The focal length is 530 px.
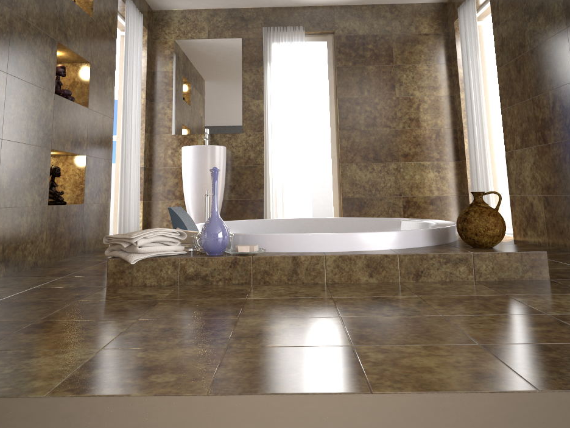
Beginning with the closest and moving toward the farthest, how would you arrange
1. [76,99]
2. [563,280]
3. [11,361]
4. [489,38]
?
[11,361], [563,280], [76,99], [489,38]

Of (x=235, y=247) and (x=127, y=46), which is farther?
(x=127, y=46)

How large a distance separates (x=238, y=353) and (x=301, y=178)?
14.0 feet

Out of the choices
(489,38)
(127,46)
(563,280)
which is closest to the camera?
(563,280)

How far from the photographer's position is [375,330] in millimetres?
1665

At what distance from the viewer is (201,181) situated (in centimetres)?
527

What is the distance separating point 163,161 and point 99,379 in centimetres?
461

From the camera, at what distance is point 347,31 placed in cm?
563

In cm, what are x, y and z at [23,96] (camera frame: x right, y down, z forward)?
(-150, -66, 292)

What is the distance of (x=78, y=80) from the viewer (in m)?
3.89

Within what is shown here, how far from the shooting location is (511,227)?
17.6 feet

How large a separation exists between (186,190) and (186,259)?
2.92 metres

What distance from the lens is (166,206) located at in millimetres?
5713

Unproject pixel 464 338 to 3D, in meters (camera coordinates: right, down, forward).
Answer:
(0.49, 0.33, 1.57)

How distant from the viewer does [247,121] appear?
568 centimetres

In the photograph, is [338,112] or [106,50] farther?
[338,112]

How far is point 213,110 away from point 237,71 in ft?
1.68

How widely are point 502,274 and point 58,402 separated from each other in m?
1.97

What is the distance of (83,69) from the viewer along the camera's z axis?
153 inches

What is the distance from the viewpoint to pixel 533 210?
4071mm

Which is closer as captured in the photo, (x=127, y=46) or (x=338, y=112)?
(x=127, y=46)

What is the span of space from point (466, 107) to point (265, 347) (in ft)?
14.2

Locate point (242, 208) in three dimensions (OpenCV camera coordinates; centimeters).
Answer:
(-45, -7, 571)
